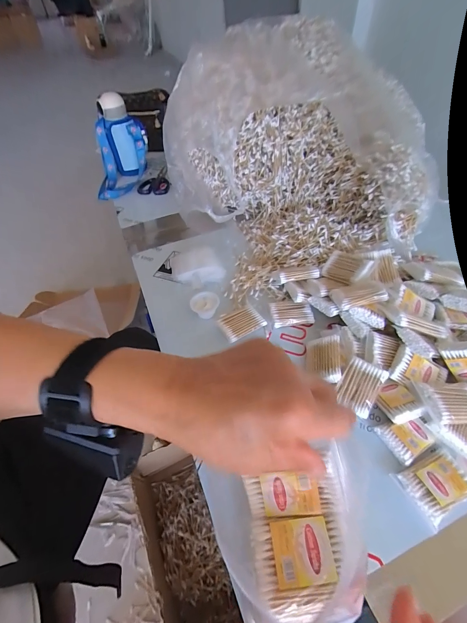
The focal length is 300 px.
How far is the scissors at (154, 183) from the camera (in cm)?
93.6
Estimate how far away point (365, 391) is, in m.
0.43
